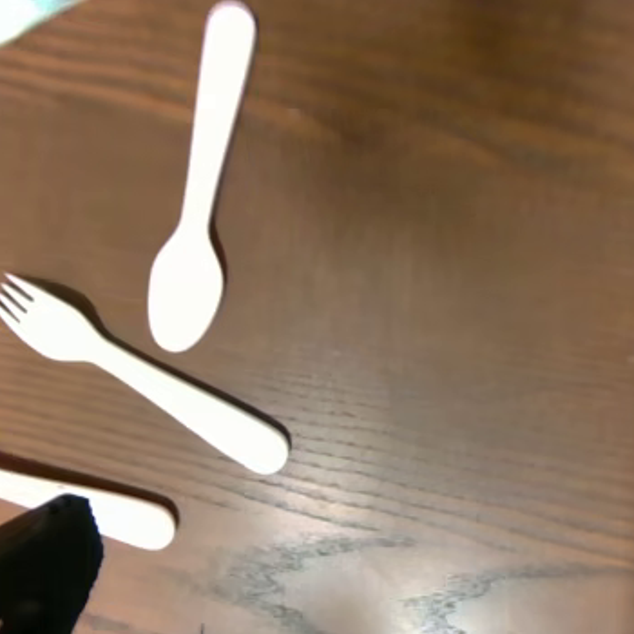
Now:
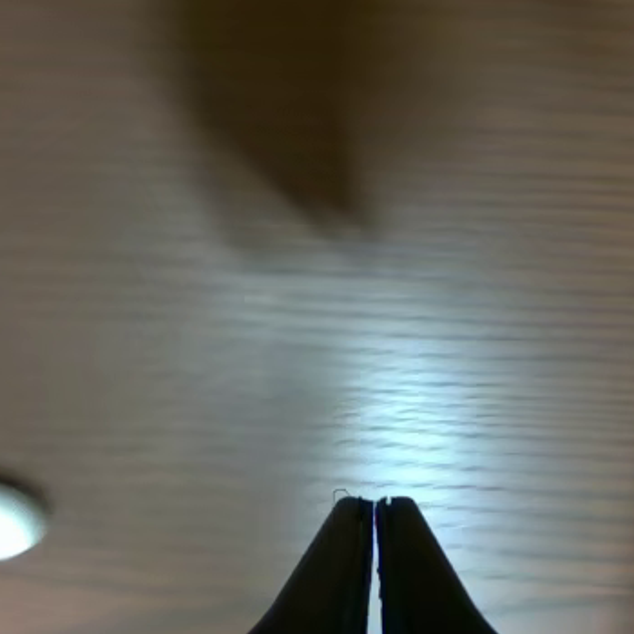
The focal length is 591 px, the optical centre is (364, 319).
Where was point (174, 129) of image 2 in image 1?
[417, 250]
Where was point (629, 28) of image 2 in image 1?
[617, 230]
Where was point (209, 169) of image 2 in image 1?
[429, 269]
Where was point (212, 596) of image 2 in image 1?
[372, 530]
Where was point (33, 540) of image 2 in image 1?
[279, 468]
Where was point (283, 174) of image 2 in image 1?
[461, 275]
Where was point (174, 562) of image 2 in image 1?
[356, 499]
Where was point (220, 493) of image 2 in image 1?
[394, 450]
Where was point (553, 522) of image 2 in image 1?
[588, 500]
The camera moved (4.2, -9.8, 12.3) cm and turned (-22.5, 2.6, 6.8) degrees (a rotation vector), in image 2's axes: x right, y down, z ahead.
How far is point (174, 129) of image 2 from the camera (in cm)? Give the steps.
Same point in image 1: (417, 250)
Lens distortion: small
Without the rotation = (417, 250) rotated by (22.5, -2.6, -6.8) degrees = (370, -15)
Shift in x = 370 − 174 = 196 px
Pixels from centre = 370 − 364 = 6 px
Depth = (focal length × move right − pixels from centre × move ahead) ÷ shift = (591 × 4.2 − 6 × 12.3) ÷ 196 = (2482.2 − 73.8) ÷ 196 = 2408.4 ÷ 196 = 12.3 cm
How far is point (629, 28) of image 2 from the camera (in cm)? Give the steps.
Same point in image 1: (617, 230)
Lens distortion: small
Without the rotation = (617, 230) rotated by (22.5, -2.6, -6.8) degrees = (595, -67)
Shift in y = -67 − 28 = -95 px
Pixels from centre = -67 − 319 = -386 px
Depth = (focal length × move down − pixels from centre × move ahead) ÷ shift = (591 × (-9.8) − (-386) × 12.3) ÷ (-95) = (-5791.8 − (-4747.8)) ÷ (-95) = -1044 ÷ (-95) = 11.0 cm
